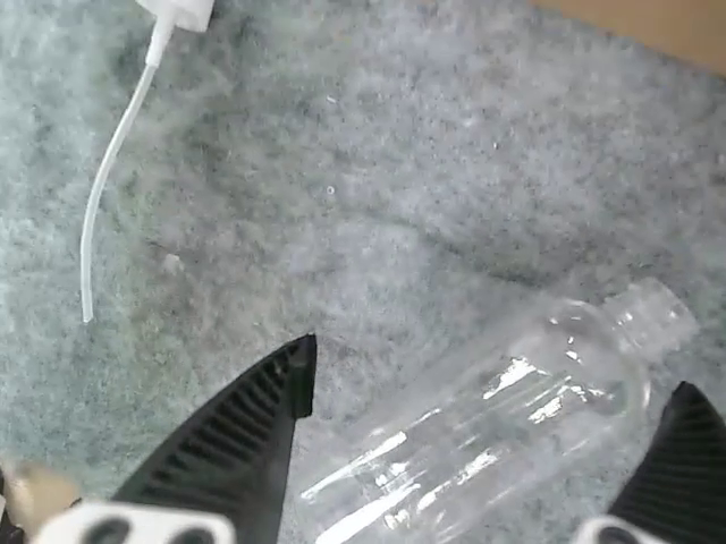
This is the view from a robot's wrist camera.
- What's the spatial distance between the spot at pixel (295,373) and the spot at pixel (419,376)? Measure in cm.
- The distance of the spot at pixel (295,373) from the spot at pixel (419,376) is about 7.4 cm.
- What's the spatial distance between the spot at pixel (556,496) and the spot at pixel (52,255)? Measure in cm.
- The distance of the spot at pixel (556,496) from the spot at pixel (52,255) is about 21.3 cm.
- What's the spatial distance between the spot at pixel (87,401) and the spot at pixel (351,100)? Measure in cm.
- The distance of the spot at pixel (87,401) from the spot at pixel (351,100) is about 16.0 cm.
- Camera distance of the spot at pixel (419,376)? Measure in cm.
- From where the picture was taken, the spot at pixel (419,376) is about 18.0 cm away.
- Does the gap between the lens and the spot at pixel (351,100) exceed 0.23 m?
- No.
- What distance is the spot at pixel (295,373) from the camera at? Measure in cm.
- The z-distance from the camera to the spot at pixel (295,373) is 11.7 cm.
